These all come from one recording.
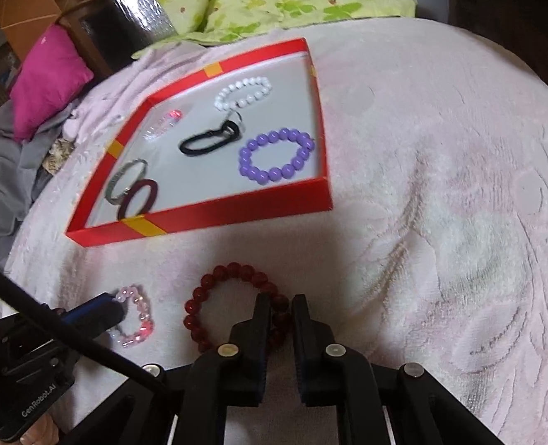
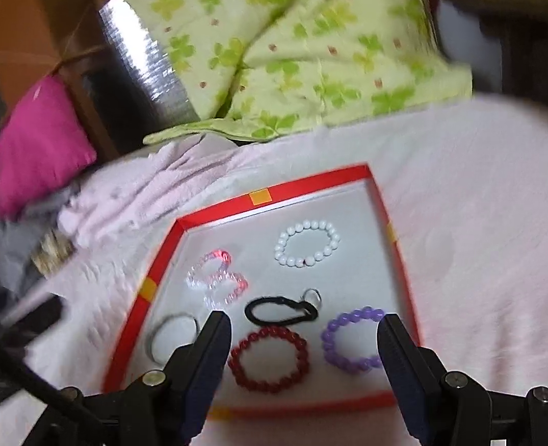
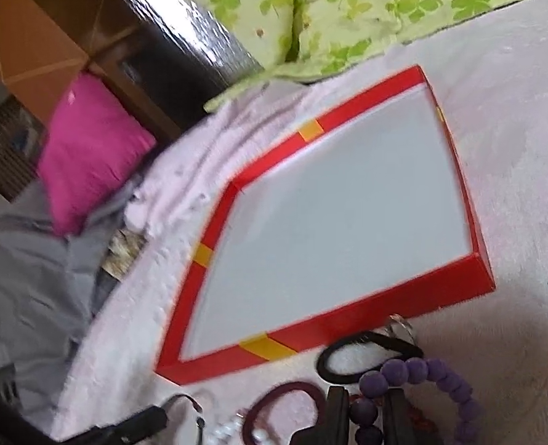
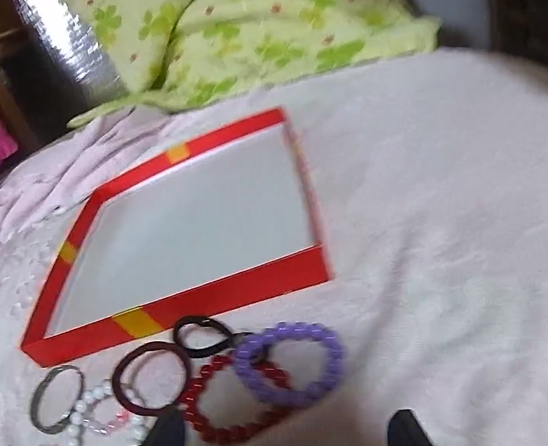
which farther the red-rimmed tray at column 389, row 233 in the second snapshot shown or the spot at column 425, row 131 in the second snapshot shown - The spot at column 425, row 131 in the second snapshot shown.
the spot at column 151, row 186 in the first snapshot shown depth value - 22 centimeters.
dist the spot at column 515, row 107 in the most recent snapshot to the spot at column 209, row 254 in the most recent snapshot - 37 centimeters.
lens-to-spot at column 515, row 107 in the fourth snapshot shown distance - 37 centimeters.
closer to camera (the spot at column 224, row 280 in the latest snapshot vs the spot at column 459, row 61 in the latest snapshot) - The spot at column 224, row 280 in the latest snapshot.
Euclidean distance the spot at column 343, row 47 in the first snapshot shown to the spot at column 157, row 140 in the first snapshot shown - 29 centimeters.
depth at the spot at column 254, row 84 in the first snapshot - 27 centimeters.
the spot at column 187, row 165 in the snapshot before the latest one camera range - 71 centimeters.
